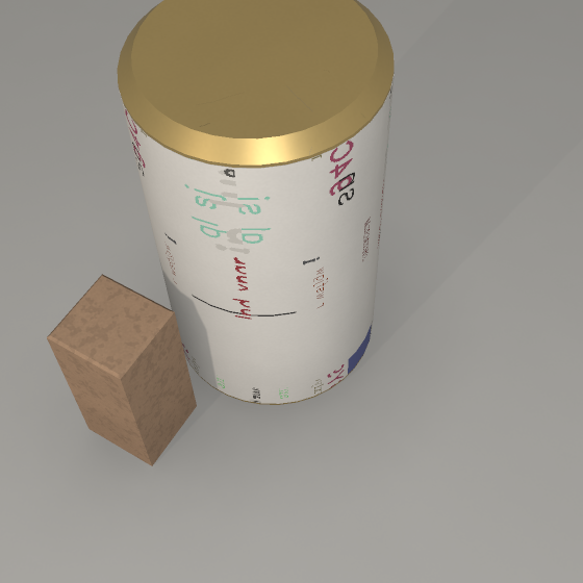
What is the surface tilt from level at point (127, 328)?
0°.
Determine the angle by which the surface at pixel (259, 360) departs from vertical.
0°.
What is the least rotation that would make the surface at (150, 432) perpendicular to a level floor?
0°.
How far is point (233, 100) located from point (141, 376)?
8 cm.
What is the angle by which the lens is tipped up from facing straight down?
34°.
